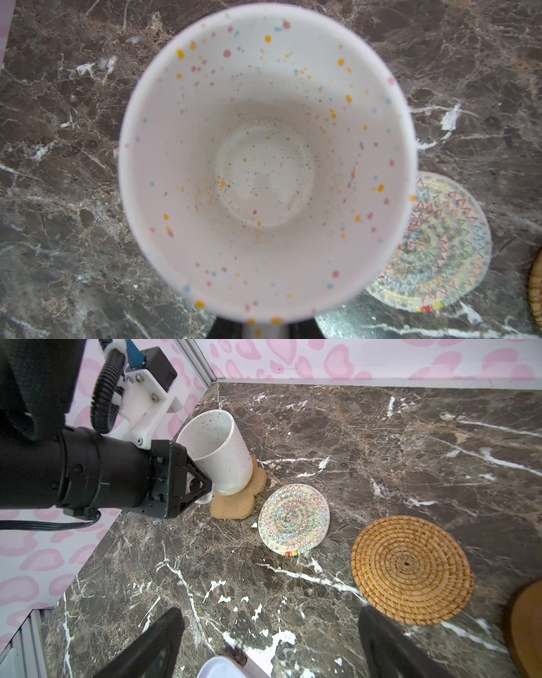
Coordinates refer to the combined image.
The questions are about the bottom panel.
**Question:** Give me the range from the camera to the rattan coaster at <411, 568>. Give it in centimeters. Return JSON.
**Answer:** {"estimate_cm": 20.2}

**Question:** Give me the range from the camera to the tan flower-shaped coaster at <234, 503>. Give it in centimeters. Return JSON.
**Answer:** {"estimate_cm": 33.0}

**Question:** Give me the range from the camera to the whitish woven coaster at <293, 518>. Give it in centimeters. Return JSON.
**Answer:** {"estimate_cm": 27.7}

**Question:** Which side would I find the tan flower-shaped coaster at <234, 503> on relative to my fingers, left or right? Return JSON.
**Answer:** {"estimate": "left"}

